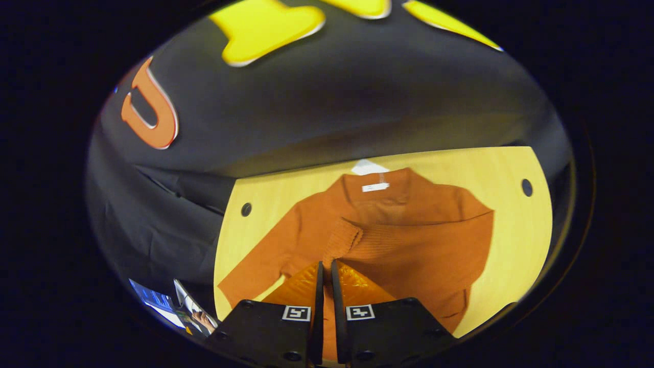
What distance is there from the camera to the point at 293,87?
169 millimetres

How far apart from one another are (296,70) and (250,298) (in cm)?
58.7

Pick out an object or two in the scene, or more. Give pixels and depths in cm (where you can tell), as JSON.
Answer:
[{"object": "rust-orange jacket", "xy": [408, 224]}, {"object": "light wooden table", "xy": [260, 205], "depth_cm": 49.6}]

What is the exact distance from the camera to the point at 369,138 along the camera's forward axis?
0.299m

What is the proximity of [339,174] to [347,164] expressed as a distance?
3.8cm

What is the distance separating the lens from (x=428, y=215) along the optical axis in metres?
0.278

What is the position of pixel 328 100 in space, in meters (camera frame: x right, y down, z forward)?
(0.001, -0.136, 0.195)

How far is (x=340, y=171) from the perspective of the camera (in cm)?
43.2

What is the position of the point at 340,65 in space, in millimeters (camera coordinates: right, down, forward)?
(13, -158, 135)

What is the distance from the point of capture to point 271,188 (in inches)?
20.04

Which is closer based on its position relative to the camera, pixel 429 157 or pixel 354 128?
pixel 354 128

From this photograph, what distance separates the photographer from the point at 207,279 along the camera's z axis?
0.735 m

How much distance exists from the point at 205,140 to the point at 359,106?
309 millimetres

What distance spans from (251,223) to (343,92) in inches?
19.02

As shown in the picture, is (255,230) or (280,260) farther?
(255,230)

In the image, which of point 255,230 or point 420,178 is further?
point 255,230

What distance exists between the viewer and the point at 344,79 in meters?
0.157

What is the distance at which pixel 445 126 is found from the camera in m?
0.229
